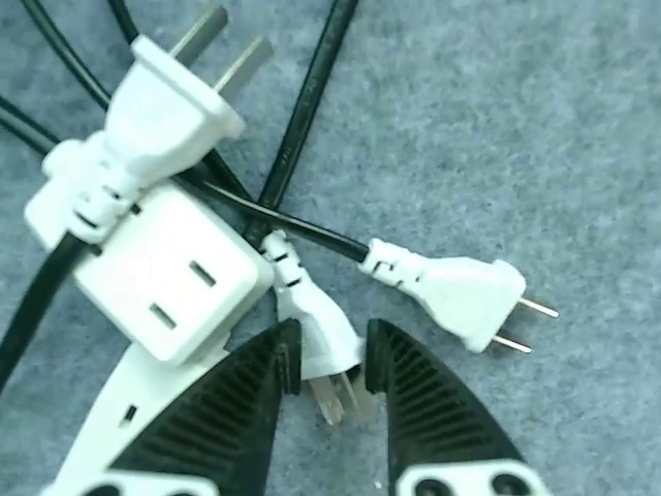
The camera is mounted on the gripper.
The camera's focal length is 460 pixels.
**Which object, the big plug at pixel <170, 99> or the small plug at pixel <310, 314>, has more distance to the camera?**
The small plug

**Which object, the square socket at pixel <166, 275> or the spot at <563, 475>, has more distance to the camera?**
The spot at <563, 475>

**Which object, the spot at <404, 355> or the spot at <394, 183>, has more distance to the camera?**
The spot at <394, 183>

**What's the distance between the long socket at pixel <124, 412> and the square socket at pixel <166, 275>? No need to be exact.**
5 cm

